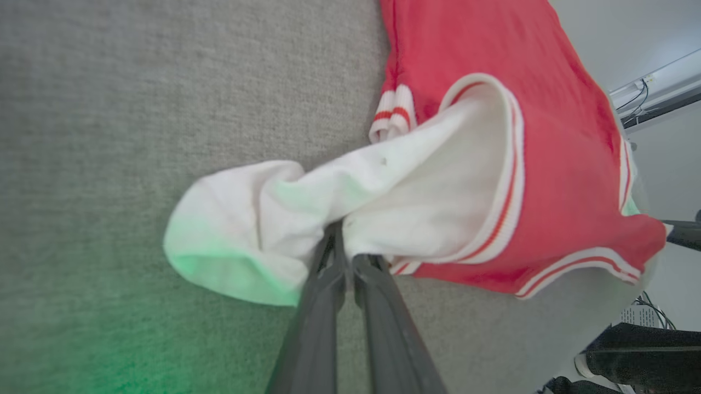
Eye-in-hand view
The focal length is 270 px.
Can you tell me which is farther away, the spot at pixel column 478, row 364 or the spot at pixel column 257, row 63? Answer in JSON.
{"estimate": "spot at pixel column 478, row 364"}
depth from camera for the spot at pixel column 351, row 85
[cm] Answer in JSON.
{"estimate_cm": 11.1}
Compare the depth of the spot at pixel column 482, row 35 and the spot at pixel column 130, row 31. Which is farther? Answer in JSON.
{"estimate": "spot at pixel column 482, row 35"}
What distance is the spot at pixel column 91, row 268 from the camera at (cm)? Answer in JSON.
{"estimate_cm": 6.8}
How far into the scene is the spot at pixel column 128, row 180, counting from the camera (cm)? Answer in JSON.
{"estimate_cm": 7.4}
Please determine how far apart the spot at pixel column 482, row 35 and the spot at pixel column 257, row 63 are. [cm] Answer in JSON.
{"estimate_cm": 13.9}
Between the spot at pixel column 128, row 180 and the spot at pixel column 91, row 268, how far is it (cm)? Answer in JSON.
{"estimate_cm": 2.5}
